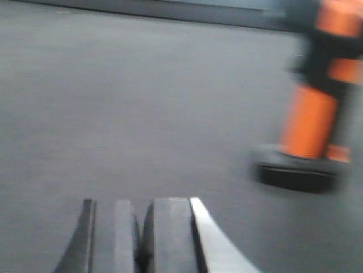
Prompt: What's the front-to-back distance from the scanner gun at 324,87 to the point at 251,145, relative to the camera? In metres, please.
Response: Depth difference is 0.125 m.

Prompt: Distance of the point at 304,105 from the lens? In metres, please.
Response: Maybe 0.383 m.

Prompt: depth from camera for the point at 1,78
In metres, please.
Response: I'd say 0.606 m.

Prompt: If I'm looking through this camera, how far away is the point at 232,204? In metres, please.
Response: Somewhere near 0.388 m.

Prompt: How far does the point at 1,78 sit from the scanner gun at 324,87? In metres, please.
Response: My estimate is 0.440 m.

